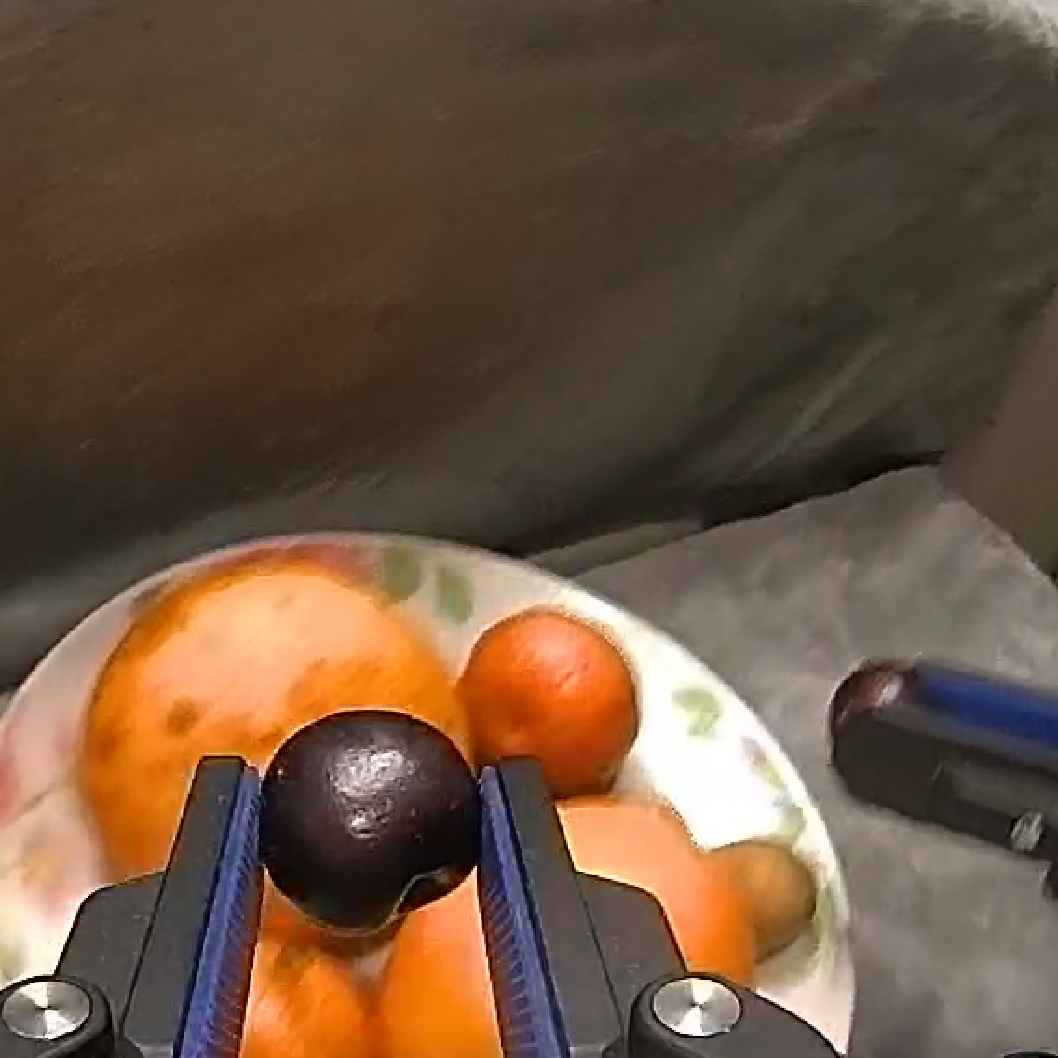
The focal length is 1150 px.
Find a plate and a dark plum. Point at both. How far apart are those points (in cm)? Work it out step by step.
Plate: at (23, 807), depth ≈ 20.2 cm
Dark plum: at (371, 816), depth ≈ 10.9 cm
Gap in the image plane ≈ 7.0 cm
Depth gap = 20.2 − 10.9 = 9.3 cm
Distance = √(gap in the image plane² + depth gap²) = √(7.0² + 9.3²) = 11.6 cm
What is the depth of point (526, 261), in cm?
25.7
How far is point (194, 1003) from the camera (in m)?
0.081
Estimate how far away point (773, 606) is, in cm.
33.8
